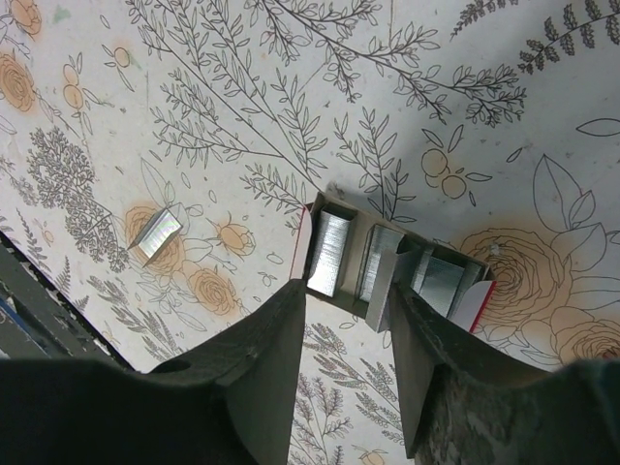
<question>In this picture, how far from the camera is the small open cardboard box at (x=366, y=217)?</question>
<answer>That's 6.1 in.</answer>
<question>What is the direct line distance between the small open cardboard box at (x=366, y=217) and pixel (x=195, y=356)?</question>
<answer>The distance is about 3.6 in.</answer>
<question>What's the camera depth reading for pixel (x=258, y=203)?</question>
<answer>Roughly 7.2 in from the viewpoint.</answer>
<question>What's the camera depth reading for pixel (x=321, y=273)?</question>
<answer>Maybe 6.5 in.</answer>
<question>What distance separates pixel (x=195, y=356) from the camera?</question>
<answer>The camera is 3.2 in from pixel (x=195, y=356).</answer>
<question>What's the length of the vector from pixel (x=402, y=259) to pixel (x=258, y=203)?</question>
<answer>Roughly 2.8 in in a straight line.</answer>
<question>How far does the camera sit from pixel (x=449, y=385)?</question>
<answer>Close to 2.4 in.</answer>
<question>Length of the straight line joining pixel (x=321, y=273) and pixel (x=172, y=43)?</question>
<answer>Around 4.3 in, point to point.</answer>
